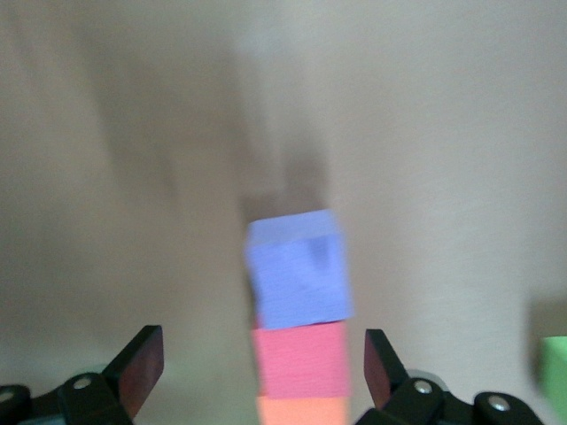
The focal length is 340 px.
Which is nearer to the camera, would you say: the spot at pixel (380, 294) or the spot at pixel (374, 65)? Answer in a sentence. The spot at pixel (380, 294) and the spot at pixel (374, 65) differ in depth, and the closer of them is the spot at pixel (374, 65).
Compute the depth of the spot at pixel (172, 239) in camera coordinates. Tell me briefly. The spot at pixel (172, 239) sits 0.289 meters from the camera.
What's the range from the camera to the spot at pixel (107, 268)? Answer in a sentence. Judging by eye, the spot at pixel (107, 268) is 0.306 meters from the camera.
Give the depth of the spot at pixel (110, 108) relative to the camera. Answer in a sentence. Relative to the camera, the spot at pixel (110, 108) sits at a depth of 0.270 meters.
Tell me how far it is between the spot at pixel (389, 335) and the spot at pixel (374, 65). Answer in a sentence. The spot at pixel (389, 335) and the spot at pixel (374, 65) are 0.208 meters apart.
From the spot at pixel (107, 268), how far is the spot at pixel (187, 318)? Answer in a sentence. The spot at pixel (107, 268) and the spot at pixel (187, 318) sit about 0.084 meters from each other.
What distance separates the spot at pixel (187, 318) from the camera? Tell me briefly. The spot at pixel (187, 318) sits 0.307 meters from the camera.
